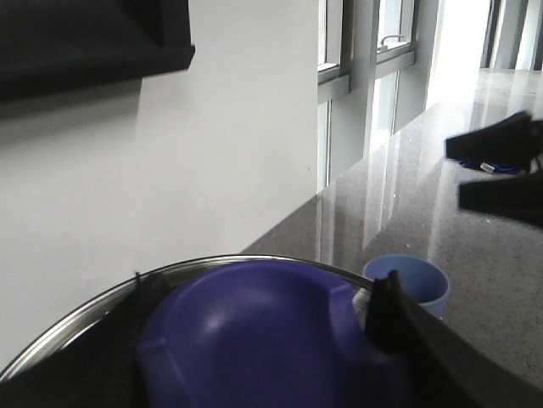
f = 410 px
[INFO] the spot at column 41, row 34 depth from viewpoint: 0.276m
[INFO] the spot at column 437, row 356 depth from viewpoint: 0.070m
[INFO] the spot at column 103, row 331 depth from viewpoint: 0.078m
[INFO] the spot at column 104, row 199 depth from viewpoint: 0.408m
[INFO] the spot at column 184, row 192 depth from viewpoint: 0.503m
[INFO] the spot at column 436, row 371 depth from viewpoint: 0.069m
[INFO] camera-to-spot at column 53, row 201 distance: 0.363m
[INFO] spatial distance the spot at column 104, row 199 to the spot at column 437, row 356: 0.388m
